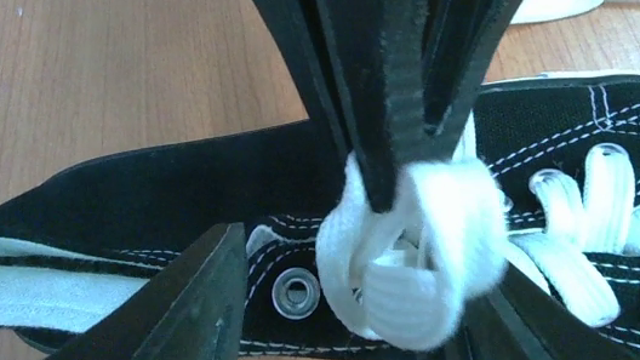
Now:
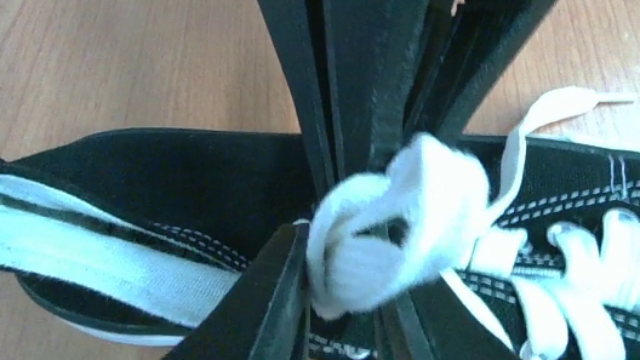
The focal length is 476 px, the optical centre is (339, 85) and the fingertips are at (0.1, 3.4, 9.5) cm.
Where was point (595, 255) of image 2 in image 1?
[577, 199]
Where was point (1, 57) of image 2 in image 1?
out of view
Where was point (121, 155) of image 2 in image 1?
[85, 189]
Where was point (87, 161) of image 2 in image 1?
[49, 203]
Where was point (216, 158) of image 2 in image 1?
[179, 172]
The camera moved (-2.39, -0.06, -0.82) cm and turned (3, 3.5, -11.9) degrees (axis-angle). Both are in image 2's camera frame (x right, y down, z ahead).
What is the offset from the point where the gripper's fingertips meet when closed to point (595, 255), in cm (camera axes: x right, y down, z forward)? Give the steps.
Same point in image 1: (577, 199)
Lens distortion: small
Without the rotation = (577, 199) rotated by (-3, -3.5, 11.9) degrees = (515, 266)
Disparity in x = 515 − 595 = -80 px
Pixels from centre = 515 − 339 = 176 px
Depth = (focal length × move right − pixels from centre × move ahead) / disparity = (476 × (-2.39) − 176 × (-0.82)) / (-80) = (-1137.64 − (-144.32)) / (-80) = -993.32 / (-80) = 12.4 cm
Right of the camera = (x − centre x) × depth / focal length = (595 − 339) × 12.4 / 476 = 6.7 cm
Down from the camera = (y − centre y) × depth / focal length = (255 − 85) × 12.4 / 476 = 4.4 cm
Offset = (right, down, depth) − fingertips = (6.7, 4.4, 12.4) − (0.1, 3.4, 9.5) = (6.6, 1.0, 2.9) cm
Between the fingers? no
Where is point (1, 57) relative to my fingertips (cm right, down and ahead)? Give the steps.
Same point in image 1: out of view, so can't triangulate
Depth ≈ 19.8 cm
Right of the camera ≈ -14.3 cm
Down from the camera ≈ -1.2 cm
Offset = (right, down, depth) − fingertips = (-14.3, -1.2, 19.8) − (0.1, 3.4, 9.5) = (-14.4, -4.6, 10.3) cm
Between the fingers? no
